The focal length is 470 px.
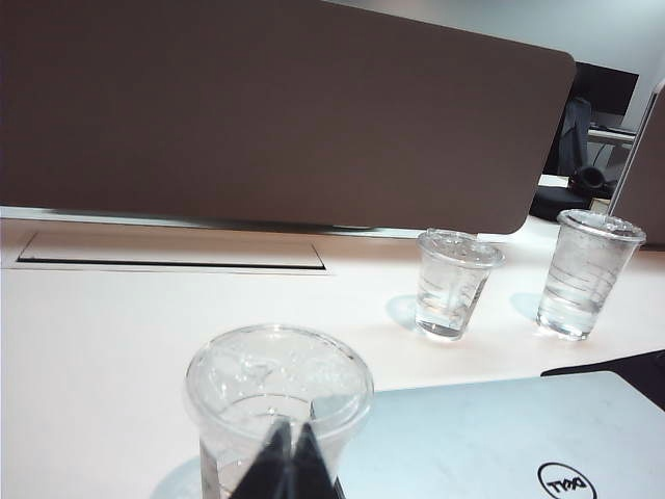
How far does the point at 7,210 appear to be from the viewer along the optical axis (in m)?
0.706

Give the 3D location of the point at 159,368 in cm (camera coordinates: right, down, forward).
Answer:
(-16.3, 10.6, 42.6)

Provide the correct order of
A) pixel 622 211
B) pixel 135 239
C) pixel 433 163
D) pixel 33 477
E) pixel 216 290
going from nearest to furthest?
1. pixel 33 477
2. pixel 216 290
3. pixel 135 239
4. pixel 433 163
5. pixel 622 211

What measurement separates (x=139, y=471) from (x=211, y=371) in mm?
150

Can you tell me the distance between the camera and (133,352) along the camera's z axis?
1.449ft

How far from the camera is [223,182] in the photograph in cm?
73.4

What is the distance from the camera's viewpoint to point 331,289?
62.3 cm

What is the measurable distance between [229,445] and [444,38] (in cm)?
67.6

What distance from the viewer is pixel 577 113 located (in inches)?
85.70

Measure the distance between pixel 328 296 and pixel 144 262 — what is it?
24.5 centimetres

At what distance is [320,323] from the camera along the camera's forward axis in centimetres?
53.8

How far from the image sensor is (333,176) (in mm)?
774

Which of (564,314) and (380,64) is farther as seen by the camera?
(380,64)

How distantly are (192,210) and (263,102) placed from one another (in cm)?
20.1

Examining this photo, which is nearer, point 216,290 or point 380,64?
point 216,290

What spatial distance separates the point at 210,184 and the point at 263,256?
5.76 inches

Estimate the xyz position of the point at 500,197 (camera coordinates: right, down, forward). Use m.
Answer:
(0.293, -0.099, 0.871)

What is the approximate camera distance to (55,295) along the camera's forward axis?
20.21 inches

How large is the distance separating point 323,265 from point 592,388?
374 mm

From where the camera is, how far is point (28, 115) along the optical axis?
62.8cm

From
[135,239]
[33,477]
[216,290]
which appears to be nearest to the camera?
[33,477]

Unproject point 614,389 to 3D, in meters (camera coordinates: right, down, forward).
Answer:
(0.265, 0.134, 0.459)
